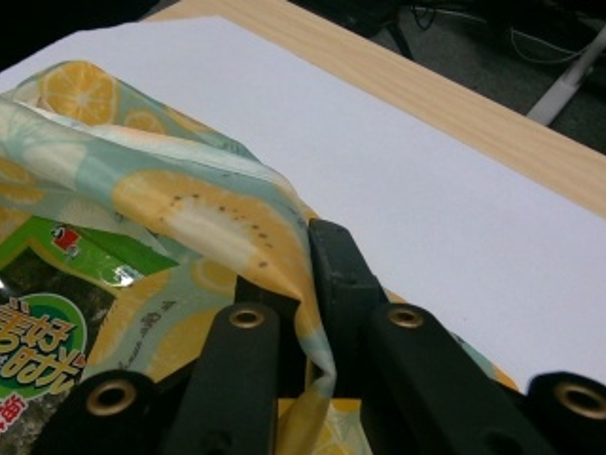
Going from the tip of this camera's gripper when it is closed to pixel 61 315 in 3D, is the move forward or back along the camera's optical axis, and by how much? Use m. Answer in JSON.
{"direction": "forward", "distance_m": 0.077}

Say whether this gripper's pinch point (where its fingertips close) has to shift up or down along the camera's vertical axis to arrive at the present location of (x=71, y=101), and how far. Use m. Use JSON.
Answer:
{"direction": "up", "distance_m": 0.082}

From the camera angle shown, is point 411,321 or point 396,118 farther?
point 396,118

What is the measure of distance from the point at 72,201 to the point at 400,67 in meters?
0.314

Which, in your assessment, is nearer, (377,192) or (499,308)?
(499,308)

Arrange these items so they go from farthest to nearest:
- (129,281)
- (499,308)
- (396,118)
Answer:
1. (396,118)
2. (499,308)
3. (129,281)

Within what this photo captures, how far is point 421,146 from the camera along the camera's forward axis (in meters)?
0.308

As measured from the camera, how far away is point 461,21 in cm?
167.2

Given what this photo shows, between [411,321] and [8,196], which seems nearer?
[411,321]

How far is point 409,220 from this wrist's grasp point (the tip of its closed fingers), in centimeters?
17.1

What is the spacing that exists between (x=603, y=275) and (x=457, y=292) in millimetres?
94

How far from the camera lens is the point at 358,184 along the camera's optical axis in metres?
0.281

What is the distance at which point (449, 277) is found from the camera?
0.249 meters

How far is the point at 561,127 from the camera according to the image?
1.402 meters

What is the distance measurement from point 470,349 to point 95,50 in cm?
35.7

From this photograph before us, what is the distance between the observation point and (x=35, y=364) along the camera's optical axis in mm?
176

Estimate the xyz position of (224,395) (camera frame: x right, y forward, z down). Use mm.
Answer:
(-10, 54, 22)

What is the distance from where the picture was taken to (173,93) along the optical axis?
1.021ft

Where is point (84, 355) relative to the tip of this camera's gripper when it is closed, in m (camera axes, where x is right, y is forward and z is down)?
(-0.100, 0.069, 0.053)

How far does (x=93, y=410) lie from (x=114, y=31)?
0.385 meters

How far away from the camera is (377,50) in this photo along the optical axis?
40.5 cm

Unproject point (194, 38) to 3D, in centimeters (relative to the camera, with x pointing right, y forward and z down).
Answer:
(-9.6, 35.4, -16.6)

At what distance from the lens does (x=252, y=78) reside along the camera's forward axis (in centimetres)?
33.1

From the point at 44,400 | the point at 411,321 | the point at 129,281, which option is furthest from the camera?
the point at 129,281

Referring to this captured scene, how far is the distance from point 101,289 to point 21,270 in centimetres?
4.3

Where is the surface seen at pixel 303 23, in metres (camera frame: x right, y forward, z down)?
(0.000, 0.418, -0.207)

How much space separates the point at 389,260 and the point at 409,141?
106 mm
